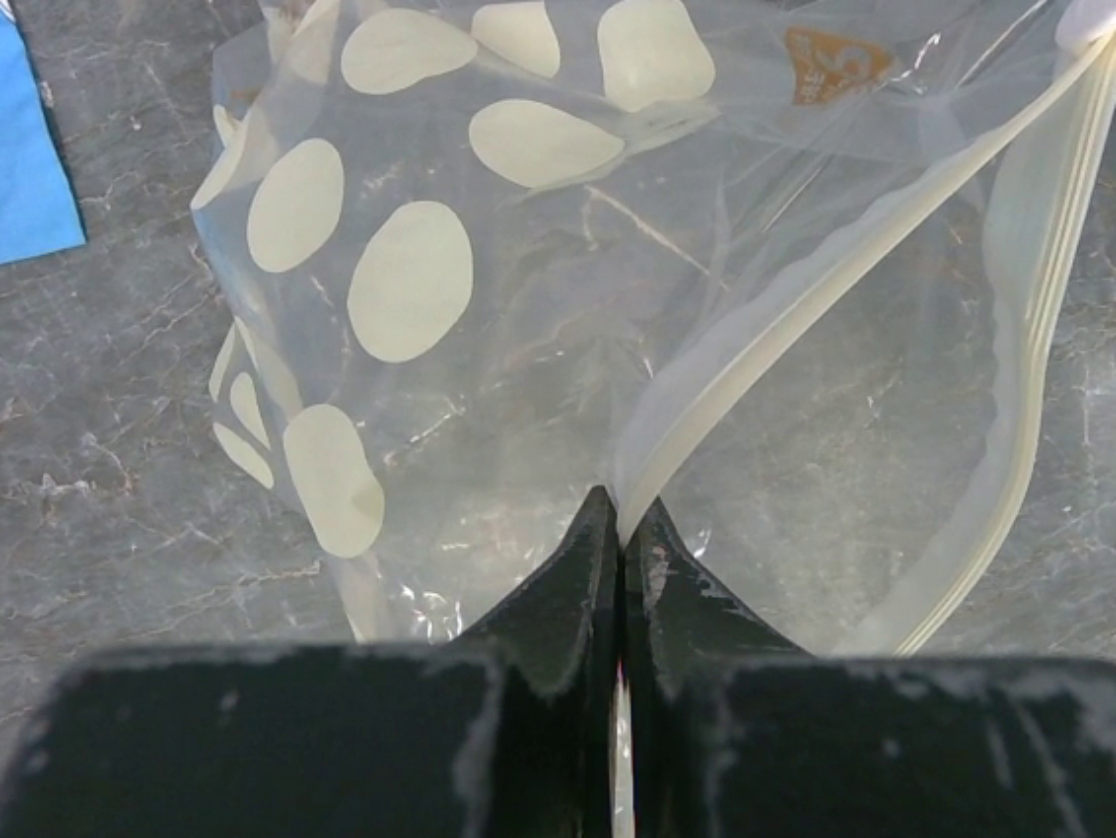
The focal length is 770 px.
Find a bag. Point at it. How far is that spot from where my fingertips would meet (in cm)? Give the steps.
Where the fingertips would meet: pixel (622, 500), depth: about 14.9 cm
Bag: pixel (547, 239), depth: about 28.5 cm
Ahead = object depth - fingertip depth = 28.5 - 14.9 = 13.6 cm
Right of the fingertips: about -3.0 cm
Down from the fingertips: about -7.9 cm
Total distance = sqrt(ahead^2 + right^2 + down^2) = sqrt(13.6^2 + (-3.0)^2 + (-7.9)^2) = 16.0 cm
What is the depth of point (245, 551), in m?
0.308
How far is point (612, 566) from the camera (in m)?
0.105
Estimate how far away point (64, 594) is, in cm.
31.0
